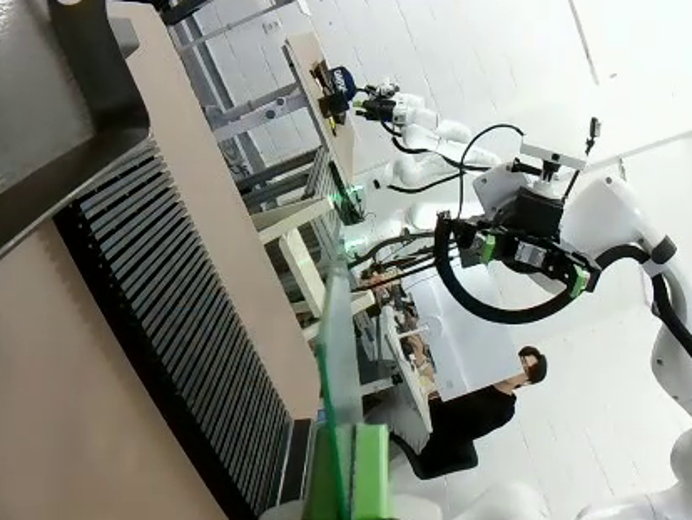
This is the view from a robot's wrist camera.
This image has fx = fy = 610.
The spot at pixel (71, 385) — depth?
The camera is 34.2 cm from the spot at pixel (71, 385).
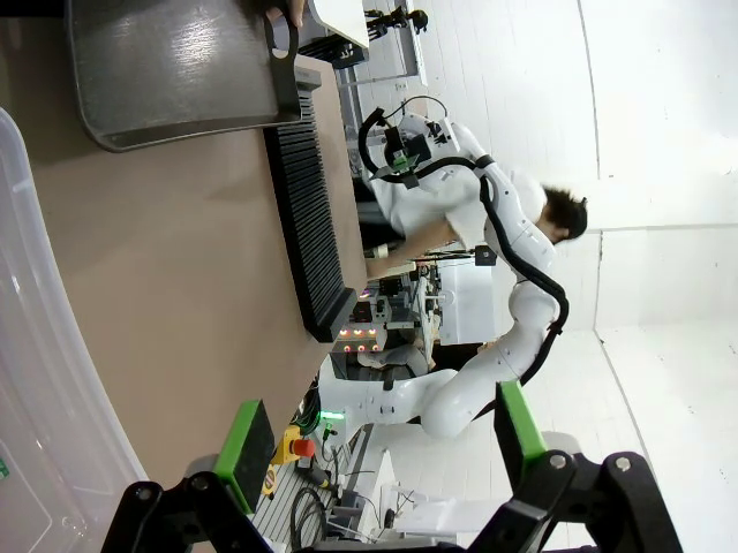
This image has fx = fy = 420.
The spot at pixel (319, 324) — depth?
The camera is 74.1 cm from the spot at pixel (319, 324).
